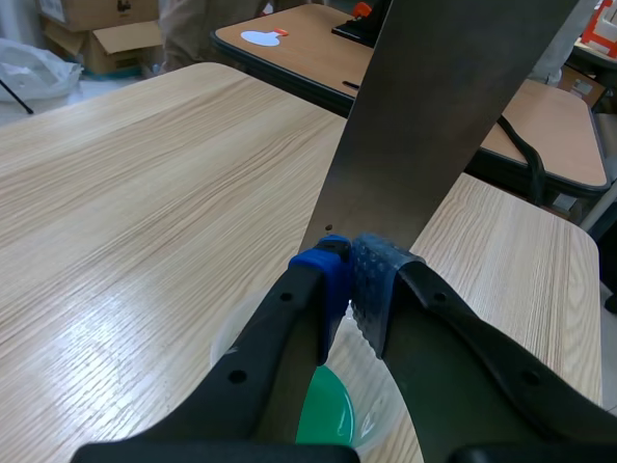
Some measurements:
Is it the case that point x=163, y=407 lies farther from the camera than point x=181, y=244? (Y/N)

N.

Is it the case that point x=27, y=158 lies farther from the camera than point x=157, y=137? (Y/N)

N.

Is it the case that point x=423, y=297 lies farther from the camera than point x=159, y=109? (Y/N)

N.

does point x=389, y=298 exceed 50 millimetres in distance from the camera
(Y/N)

Y.

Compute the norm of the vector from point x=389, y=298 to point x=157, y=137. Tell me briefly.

The Euclidean distance from point x=389, y=298 to point x=157, y=137 measures 432 millimetres.

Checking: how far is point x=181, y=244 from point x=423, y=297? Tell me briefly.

Straight-line distance, point x=181, y=244 to point x=423, y=297: 300 millimetres.

